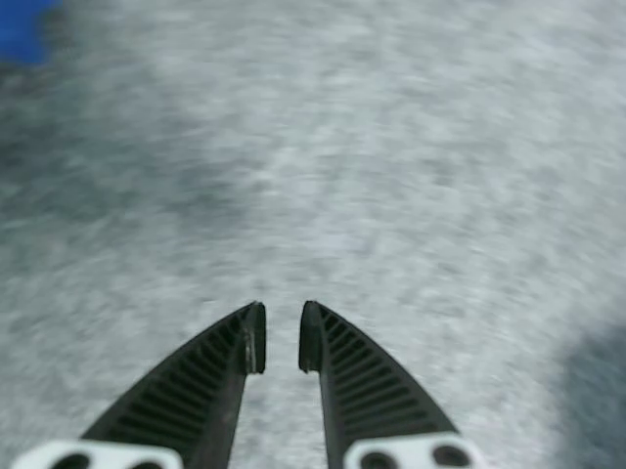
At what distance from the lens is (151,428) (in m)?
0.082

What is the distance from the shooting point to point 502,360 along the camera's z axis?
6.84 inches

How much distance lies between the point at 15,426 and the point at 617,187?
25.2cm

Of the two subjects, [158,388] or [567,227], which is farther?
[567,227]

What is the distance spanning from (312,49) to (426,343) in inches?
4.63

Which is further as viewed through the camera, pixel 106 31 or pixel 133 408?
pixel 106 31

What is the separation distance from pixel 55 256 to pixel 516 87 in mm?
180

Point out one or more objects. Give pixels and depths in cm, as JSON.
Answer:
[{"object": "blue shirt", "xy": [19, 24], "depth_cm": 14.9}]

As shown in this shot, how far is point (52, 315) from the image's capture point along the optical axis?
0.572ft

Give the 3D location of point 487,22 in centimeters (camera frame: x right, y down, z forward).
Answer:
(6.2, -7.1, 15.2)

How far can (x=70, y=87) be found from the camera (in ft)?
0.524

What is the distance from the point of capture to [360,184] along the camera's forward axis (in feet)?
0.533

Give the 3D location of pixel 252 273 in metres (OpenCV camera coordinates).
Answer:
(-0.021, 0.017, 0.169)

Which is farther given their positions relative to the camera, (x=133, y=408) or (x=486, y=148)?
(x=486, y=148)

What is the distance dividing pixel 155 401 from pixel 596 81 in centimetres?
17.0

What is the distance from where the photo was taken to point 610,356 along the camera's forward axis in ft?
0.565

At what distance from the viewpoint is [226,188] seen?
16.4 centimetres

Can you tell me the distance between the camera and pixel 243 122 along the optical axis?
15.9 cm
